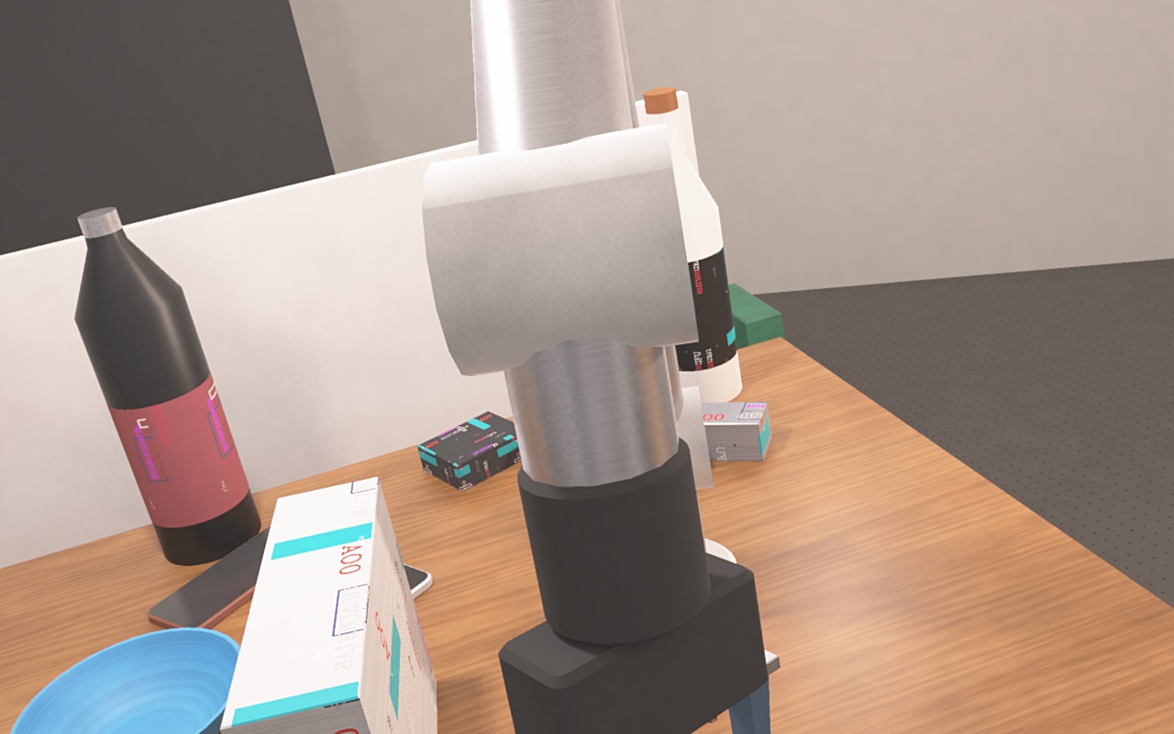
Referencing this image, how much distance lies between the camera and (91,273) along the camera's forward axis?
0.92 m

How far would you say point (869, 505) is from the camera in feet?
2.97

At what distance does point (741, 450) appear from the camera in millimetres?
999

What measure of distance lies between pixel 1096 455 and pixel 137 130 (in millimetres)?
1857

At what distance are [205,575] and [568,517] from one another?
695mm

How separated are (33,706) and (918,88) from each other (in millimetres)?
2687

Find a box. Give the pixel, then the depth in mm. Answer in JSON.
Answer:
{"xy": [332, 626], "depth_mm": 587}

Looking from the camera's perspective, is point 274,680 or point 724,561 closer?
point 724,561

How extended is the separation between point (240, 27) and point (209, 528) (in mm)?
1188

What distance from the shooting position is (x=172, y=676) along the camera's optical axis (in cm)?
83.3

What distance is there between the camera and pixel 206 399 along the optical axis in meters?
0.98

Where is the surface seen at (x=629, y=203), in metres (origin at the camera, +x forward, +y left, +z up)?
(0.333, -0.012, 0.048)

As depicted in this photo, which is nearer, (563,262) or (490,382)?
(563,262)

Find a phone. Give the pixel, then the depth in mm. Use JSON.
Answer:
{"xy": [214, 589], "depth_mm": 947}

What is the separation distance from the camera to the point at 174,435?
3.145 ft

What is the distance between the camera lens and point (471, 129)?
10.749 feet

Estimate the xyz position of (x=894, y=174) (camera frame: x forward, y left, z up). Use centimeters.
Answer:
(307.7, -82.8, 51.7)

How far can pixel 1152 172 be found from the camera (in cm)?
293.5

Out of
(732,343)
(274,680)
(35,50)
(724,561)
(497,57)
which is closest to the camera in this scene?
(497,57)
